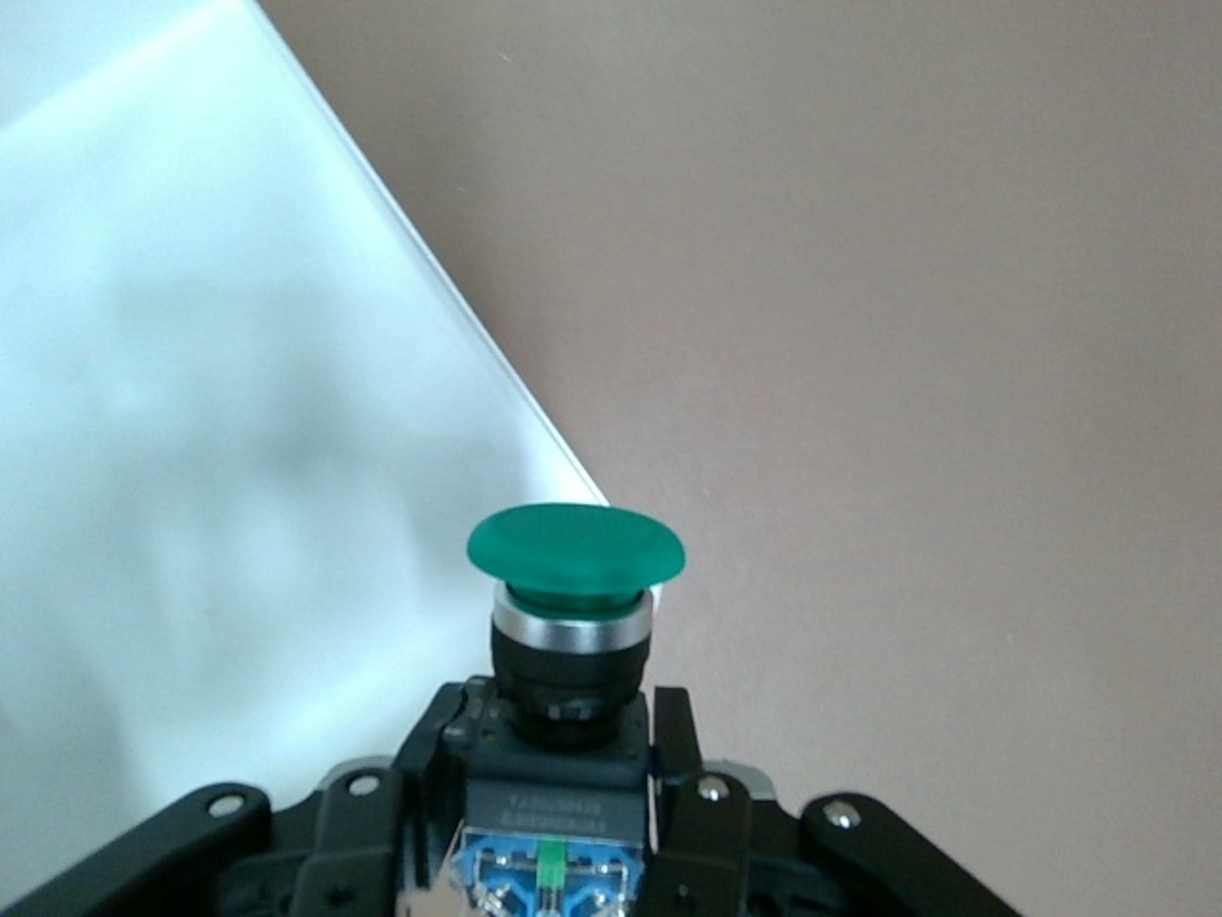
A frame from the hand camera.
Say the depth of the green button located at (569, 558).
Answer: About 130 millimeters
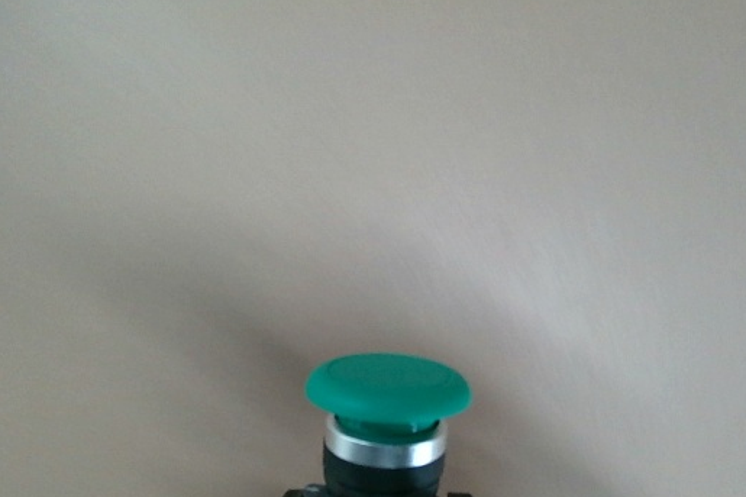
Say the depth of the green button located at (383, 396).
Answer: About 127 millimeters
